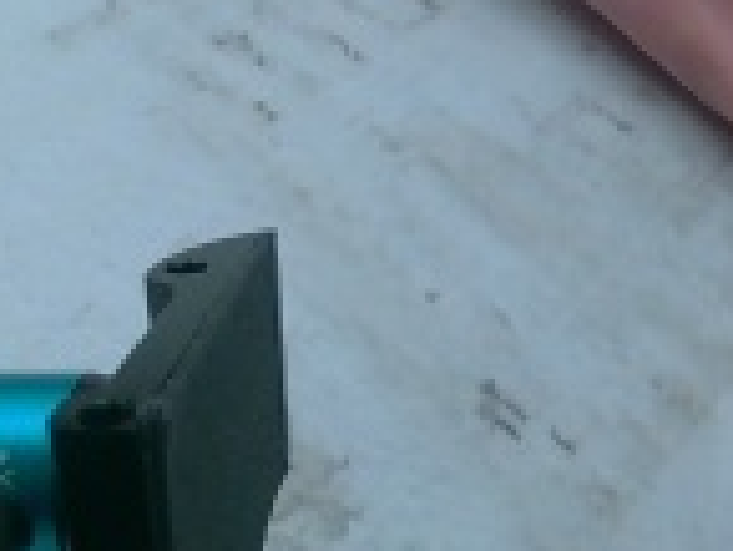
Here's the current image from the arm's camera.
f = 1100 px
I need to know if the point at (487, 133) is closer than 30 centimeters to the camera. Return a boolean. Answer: true
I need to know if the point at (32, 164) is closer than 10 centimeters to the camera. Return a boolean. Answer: false
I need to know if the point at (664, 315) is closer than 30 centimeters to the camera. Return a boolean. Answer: true
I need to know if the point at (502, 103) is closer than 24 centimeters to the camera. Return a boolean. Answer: true
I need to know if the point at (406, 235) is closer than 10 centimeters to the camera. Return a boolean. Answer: false
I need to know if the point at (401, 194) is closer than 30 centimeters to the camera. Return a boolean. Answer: true
